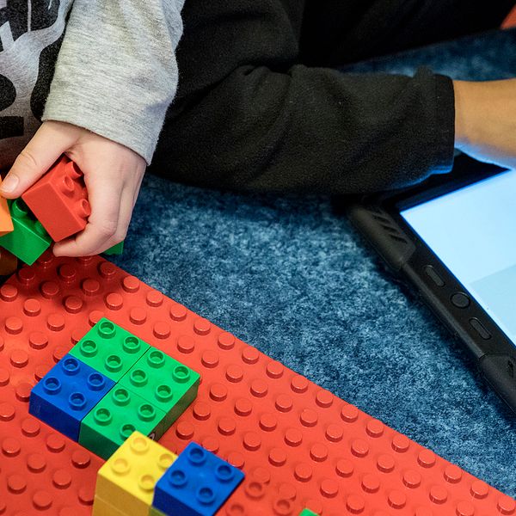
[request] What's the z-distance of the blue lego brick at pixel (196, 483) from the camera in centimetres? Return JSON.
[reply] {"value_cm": 53.9}
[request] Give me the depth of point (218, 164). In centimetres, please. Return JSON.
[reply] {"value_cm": 70.7}
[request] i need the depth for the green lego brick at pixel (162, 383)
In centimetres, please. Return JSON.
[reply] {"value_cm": 59.1}
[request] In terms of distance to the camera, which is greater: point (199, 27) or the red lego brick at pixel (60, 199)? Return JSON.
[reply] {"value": "point (199, 27)"}
